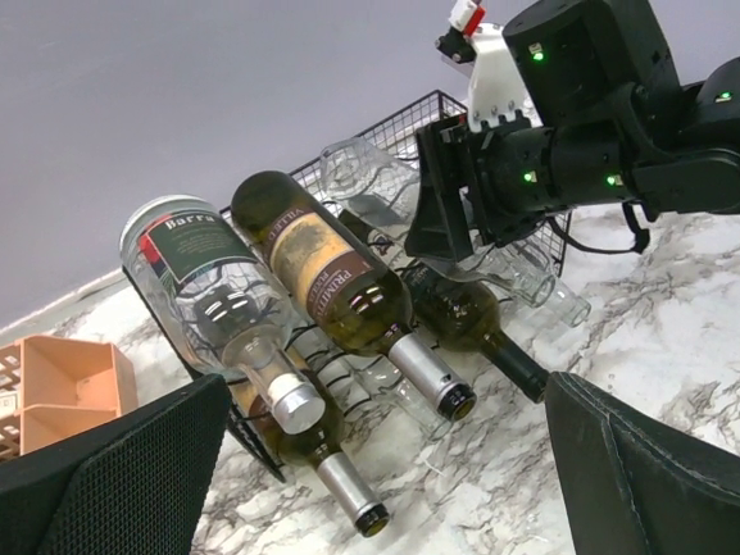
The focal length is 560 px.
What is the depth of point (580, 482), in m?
0.12
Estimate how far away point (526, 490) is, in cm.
49.4
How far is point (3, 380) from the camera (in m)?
0.55
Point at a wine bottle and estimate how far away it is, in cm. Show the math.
Location: (458, 313)
Opposite edges: (454, 351), (499, 311)
Size in the image = √((499 - 454)² + (351 - 311)²) = 60 px
Physical size ≈ 5.8 cm
Depth = focal length · physical size / size in the image = 560 · 5.8 / 60 = 54.1 cm
